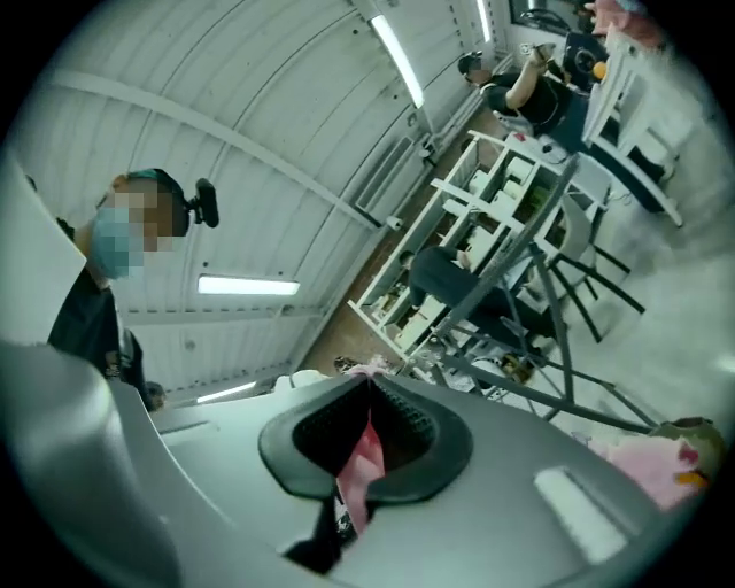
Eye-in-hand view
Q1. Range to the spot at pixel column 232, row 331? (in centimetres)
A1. 228.9

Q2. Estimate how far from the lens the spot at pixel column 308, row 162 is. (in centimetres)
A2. 159.8

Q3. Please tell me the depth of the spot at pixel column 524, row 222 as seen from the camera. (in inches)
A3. 70.8

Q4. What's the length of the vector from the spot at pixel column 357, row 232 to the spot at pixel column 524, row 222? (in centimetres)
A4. 258.0

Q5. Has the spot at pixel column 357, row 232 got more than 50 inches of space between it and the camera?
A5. Yes

